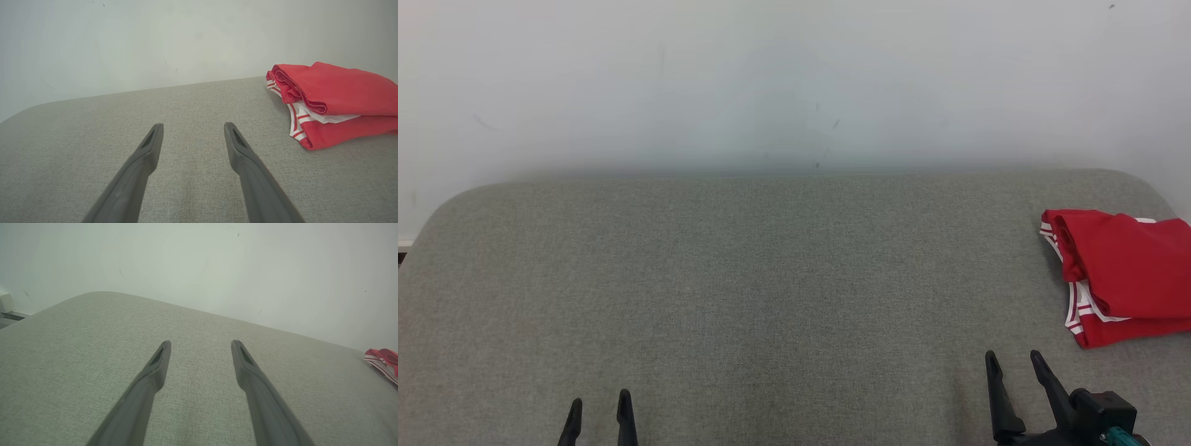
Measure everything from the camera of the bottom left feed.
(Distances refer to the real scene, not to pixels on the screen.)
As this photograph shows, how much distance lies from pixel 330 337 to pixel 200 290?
633 millimetres

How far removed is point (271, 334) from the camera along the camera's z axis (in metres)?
0.42

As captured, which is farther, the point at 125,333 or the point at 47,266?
the point at 47,266

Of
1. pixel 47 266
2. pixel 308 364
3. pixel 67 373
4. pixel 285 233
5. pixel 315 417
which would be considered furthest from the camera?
pixel 47 266

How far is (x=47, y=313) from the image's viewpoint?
0.997 ft

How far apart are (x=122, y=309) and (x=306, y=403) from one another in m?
0.42

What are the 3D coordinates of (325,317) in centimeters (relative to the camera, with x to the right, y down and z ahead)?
(53.6, -10.1, 62.7)

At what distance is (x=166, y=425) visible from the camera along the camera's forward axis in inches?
6.69

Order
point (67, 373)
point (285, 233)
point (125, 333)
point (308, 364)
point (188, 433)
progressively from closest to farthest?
point (188, 433), point (67, 373), point (125, 333), point (308, 364), point (285, 233)

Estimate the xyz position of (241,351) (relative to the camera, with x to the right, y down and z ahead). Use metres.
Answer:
(0.026, 0.007, 0.093)

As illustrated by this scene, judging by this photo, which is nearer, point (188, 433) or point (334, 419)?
point (188, 433)

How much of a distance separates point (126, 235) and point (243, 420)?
25.38 inches

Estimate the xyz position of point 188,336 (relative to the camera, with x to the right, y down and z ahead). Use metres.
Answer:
(-0.022, -0.010, 0.310)

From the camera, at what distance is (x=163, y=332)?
11.83 inches

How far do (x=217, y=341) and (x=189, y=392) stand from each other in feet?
0.46

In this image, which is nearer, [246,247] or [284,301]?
[246,247]

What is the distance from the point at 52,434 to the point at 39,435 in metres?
0.01

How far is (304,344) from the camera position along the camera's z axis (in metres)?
0.42

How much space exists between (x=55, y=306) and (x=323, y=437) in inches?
22.24

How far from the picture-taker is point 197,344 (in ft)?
0.96

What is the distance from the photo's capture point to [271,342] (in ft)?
1.22

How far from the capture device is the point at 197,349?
28.0 centimetres

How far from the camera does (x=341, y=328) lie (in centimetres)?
65.0
